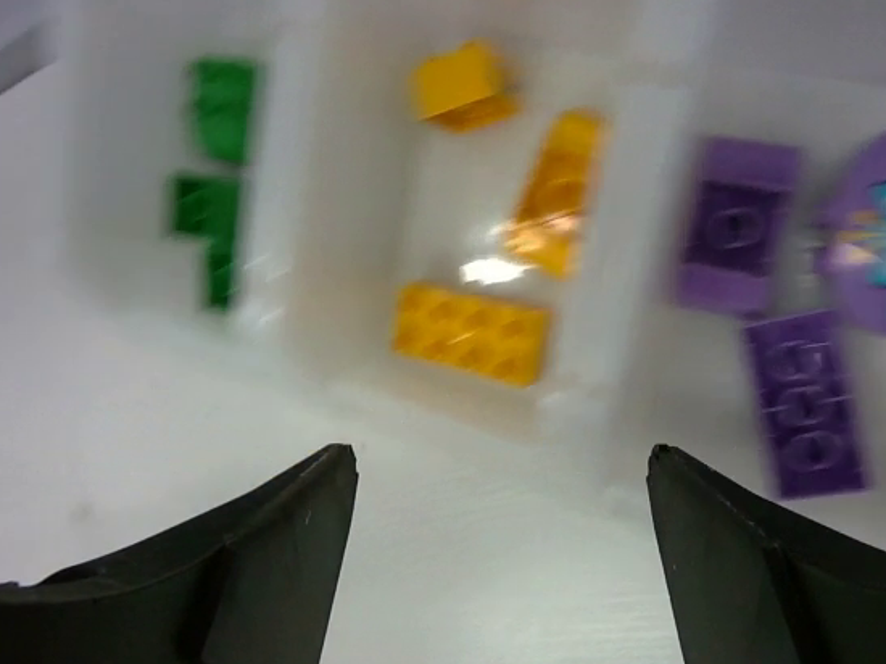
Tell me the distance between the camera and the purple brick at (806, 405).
8.5 inches.
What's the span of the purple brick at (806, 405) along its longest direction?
2.4 inches.
